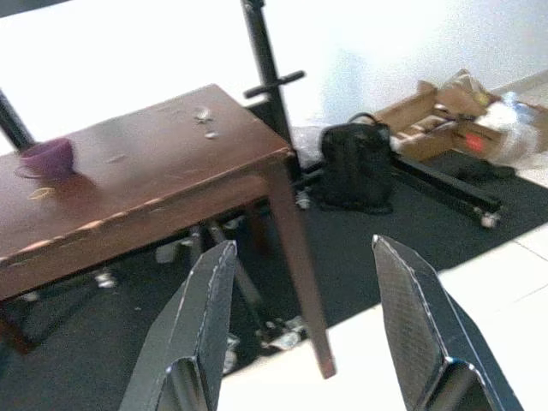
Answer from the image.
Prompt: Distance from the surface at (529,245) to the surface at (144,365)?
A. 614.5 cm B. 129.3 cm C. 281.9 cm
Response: B.

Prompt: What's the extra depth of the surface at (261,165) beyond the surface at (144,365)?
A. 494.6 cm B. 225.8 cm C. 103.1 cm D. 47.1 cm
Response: D.

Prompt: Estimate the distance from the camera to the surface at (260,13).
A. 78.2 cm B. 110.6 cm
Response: B.

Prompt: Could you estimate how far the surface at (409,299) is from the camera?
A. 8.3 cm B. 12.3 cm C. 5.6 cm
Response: A.

